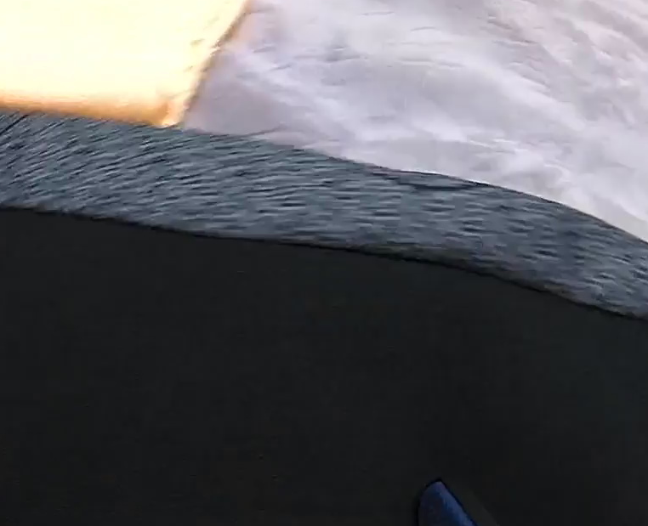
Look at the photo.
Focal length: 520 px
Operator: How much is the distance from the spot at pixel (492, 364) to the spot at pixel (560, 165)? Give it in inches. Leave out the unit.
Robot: 5.1
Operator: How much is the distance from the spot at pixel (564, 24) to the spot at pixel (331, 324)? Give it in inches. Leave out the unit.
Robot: 12.8
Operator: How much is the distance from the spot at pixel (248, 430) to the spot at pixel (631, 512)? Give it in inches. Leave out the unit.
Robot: 4.7
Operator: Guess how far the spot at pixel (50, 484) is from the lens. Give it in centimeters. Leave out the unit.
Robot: 10.7
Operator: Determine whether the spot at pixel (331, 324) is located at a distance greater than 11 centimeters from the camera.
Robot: yep
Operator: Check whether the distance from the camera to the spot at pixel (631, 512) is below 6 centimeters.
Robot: nope
